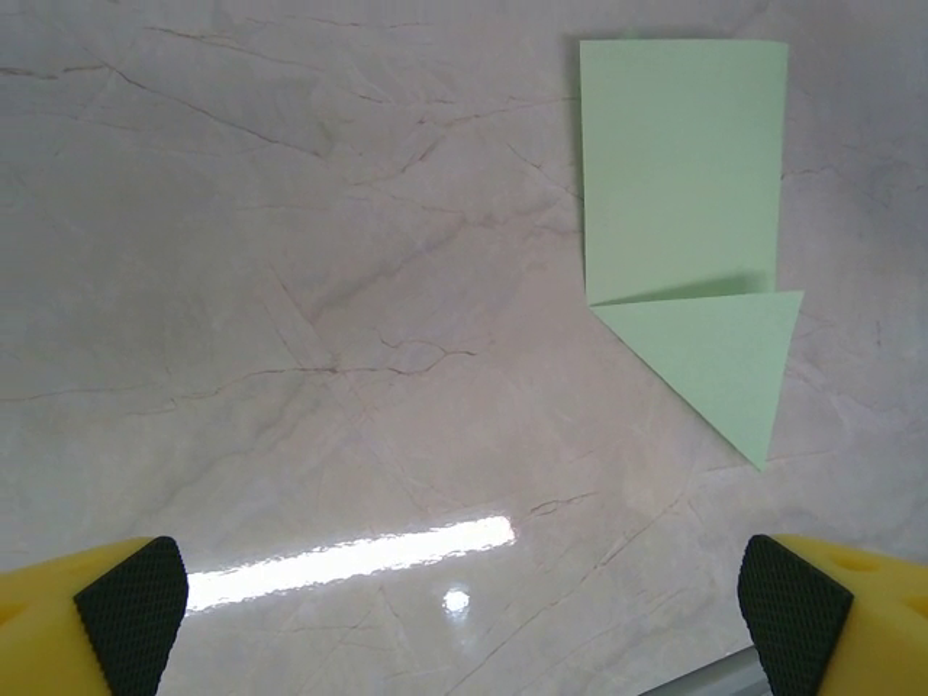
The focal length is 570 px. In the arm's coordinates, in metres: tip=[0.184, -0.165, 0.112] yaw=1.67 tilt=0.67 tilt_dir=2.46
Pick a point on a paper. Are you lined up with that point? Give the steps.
Paper: at (682, 115)
Going straight down, the gripper lands at: (305, 464)
Error right in the image ≈ 0.165 m
Error up in the image ≈ 0.139 m
Image right, in the arm's axes = (cos(yaw), sin(yaw)) = (cos(1.67), sin(1.67)) = (-0.099, 0.995)
Image up, in the arm's axes = (-sin(yaw), cos(yaw)) = (-0.995, -0.099)
Move = error right * image right + error up * image up = 0.165 * (-0.099, 0.995) + 0.139 * (-0.995, -0.099) = (-0.155, 0.150) m
Target = tip + move = (0.184, -0.165) + (-0.155, 0.150) = (0.029, -0.015) m
Length of the move = sqrt((-0.155)^2 + 0.150^2) = 0.216 m
Lined up (within 0.02 m)? 0.216 >= 0.02, so no
